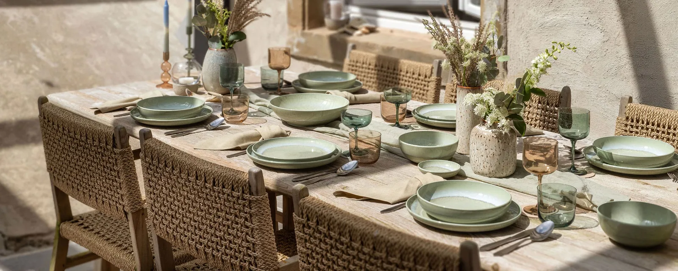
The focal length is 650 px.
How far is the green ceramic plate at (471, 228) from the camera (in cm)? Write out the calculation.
Opposite edges: (407, 211), (519, 217)
True span ≈ 24.7 cm
Span in pixels = √((519 - 407)² + (217 - 211)²) = 112 px
Distance = focal length · true span / span in pixels = 650 · 24.7 / 112 = 143.3 cm
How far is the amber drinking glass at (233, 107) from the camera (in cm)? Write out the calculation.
Opposite edges: (235, 94), (235, 123)
True span ≈ 10.6 cm
Span in pixels = 123 - 94 = 29 px
Distance = focal length · true span / span in pixels = 650 · 10.6 / 29 = 237.6 cm
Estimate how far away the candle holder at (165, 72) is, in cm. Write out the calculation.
Opposite edges: (164, 52), (164, 88)
True span ≈ 16.4 cm
Span in pixels = 88 - 52 = 36 px
Distance = focal length · true span / span in pixels = 650 · 16.4 / 36 = 296.1 cm
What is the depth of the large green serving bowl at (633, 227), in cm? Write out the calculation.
Opposite edges: (598, 220), (677, 220)
True span ≈ 16.7 cm
Span in pixels = 677 - 598 = 79 px
Distance = focal length · true span / span in pixels = 650 · 16.7 / 79 = 137.4 cm
